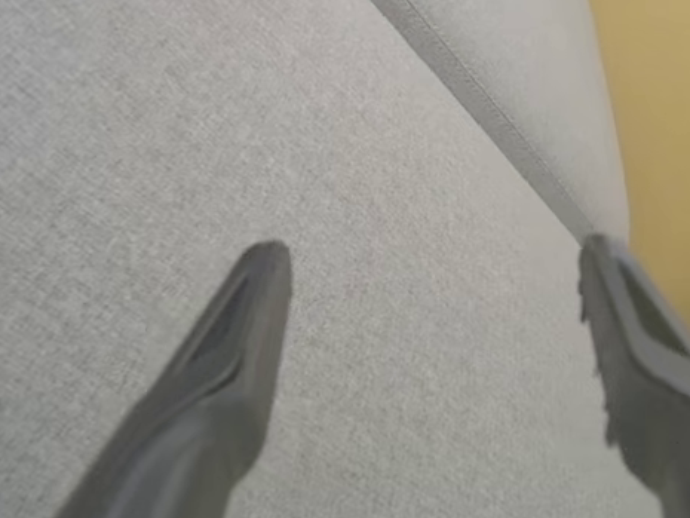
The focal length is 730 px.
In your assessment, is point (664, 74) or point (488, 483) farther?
point (664, 74)

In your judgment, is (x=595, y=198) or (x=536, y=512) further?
(x=595, y=198)

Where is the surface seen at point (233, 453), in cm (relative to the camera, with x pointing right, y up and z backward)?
(-1.2, -2.1, -8.4)

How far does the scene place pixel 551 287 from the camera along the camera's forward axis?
42.3 centimetres

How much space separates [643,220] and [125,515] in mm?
897

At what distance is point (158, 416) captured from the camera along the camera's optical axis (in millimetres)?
79

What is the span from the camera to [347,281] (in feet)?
0.925

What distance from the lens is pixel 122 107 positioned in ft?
0.771

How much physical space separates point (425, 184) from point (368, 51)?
87 mm

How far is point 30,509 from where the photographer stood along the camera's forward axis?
6.90 inches

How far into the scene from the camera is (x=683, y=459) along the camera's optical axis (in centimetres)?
7.2

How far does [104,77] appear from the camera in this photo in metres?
0.235

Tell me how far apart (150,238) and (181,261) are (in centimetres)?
1.2

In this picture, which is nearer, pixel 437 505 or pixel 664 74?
pixel 437 505

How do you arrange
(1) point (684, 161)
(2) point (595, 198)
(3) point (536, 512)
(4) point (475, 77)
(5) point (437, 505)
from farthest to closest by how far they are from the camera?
(1) point (684, 161), (2) point (595, 198), (4) point (475, 77), (3) point (536, 512), (5) point (437, 505)

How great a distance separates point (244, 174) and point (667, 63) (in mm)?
992

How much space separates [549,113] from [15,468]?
2.074ft

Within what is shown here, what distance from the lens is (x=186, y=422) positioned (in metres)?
0.079

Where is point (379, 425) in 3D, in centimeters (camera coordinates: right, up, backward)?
(1.3, -5.8, -26.3)

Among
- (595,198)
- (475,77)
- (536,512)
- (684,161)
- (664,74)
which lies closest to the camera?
(536,512)

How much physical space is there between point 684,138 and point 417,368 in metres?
0.789

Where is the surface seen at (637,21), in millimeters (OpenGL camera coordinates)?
(513, 417, -1200)

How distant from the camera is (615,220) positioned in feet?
2.569
